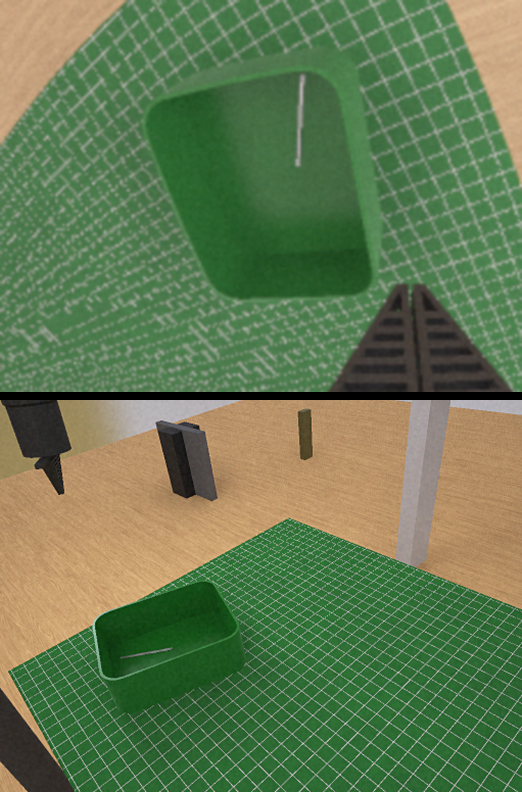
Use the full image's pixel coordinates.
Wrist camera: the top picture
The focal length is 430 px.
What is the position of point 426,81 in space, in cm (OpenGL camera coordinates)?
(12.1, 8.9, -30.3)

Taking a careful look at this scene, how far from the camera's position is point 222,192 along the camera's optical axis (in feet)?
1.346

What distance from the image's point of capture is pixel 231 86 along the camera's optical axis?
0.353 m

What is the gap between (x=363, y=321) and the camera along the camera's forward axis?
0.448 m

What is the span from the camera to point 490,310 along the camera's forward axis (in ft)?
1.278

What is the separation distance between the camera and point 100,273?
0.540m

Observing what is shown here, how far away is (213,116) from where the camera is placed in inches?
14.65

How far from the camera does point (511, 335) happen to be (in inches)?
15.68

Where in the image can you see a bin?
[259,185]

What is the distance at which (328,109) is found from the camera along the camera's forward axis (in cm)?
33.7
